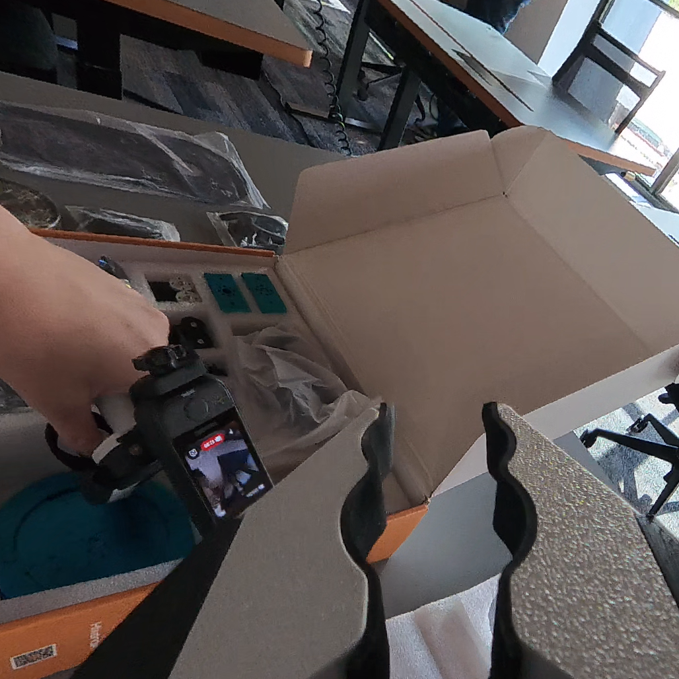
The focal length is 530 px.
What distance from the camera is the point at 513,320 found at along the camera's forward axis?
53.2cm

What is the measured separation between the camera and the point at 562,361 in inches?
19.37

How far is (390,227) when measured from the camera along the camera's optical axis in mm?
635

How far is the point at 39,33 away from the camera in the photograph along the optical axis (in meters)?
1.677

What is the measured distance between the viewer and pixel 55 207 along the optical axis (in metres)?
0.686

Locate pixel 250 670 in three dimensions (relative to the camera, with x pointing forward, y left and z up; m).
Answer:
(0.065, 0.011, -0.043)

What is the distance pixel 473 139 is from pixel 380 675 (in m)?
0.623

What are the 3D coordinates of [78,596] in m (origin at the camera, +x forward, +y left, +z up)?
(0.303, 0.139, -0.144)

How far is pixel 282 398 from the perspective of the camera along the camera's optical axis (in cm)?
41.4

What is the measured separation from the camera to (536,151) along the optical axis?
25.24 inches

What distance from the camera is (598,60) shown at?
91.11 inches

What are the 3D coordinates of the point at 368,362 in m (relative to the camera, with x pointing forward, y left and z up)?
(0.509, -0.032, -0.025)

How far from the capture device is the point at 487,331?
20.72 inches
